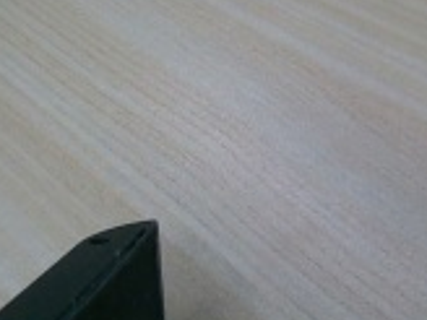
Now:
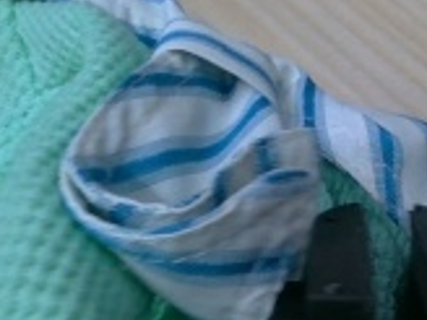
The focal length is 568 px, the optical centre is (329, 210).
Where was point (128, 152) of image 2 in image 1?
out of view
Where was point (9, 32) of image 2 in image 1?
out of view
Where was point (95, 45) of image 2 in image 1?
out of view
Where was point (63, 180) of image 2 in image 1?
out of view
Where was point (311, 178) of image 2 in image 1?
out of view
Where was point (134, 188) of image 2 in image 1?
out of view
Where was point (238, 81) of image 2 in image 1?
out of view
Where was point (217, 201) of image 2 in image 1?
out of view
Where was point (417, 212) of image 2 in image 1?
on the gripper
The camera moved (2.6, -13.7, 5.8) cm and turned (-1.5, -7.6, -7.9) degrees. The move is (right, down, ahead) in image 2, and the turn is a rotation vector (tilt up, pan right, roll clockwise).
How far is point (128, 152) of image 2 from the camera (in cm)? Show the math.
Same point in image 1: out of view, so can't triangulate
Estimated depth ≈ 8.9 cm
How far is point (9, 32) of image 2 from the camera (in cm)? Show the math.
Same point in image 1: out of view, so can't triangulate
Estimated depth ≈ 10.2 cm
